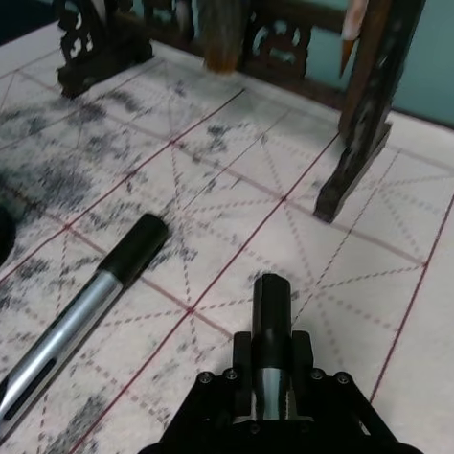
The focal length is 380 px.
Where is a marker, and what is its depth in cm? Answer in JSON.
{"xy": [1, 411], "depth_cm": 15.8}
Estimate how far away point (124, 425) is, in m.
0.169
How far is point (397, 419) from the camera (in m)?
0.173
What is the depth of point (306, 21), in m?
0.221
